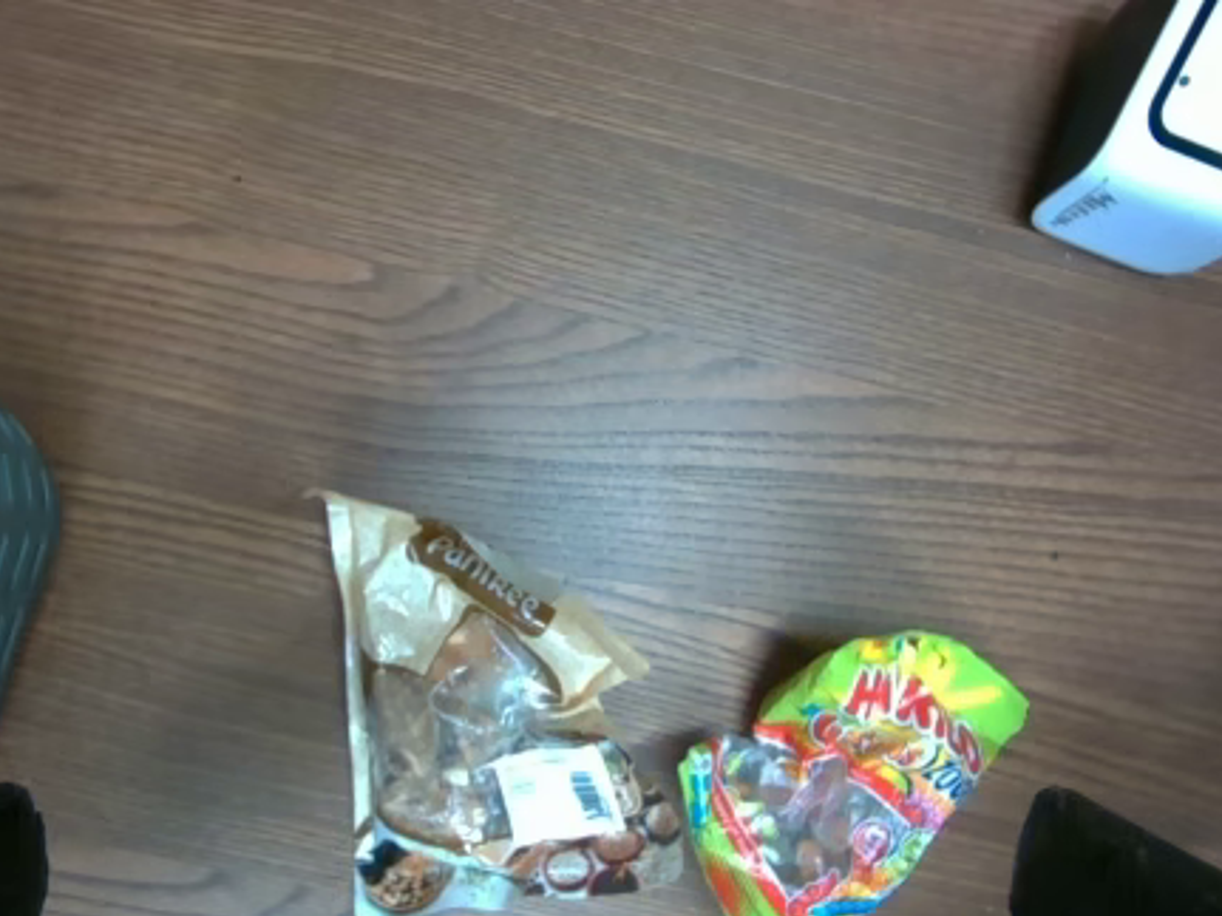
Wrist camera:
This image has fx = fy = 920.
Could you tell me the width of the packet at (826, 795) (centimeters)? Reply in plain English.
The span of the packet at (826, 795) from edge to edge is 9.3cm.

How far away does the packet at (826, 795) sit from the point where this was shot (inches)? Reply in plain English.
Measured from the camera, the packet at (826, 795) is 15.8in away.

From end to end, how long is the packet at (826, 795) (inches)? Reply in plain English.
The actual length of the packet at (826, 795) is close to 6.2in.

